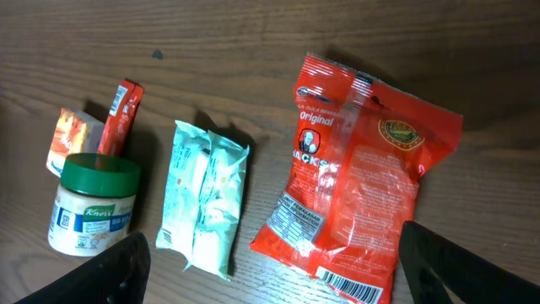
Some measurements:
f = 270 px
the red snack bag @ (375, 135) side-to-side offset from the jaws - right 7 cm
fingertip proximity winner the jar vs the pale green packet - the pale green packet
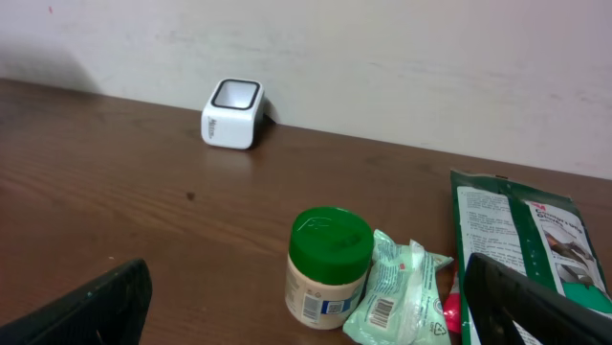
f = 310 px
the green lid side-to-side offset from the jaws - right 2 cm
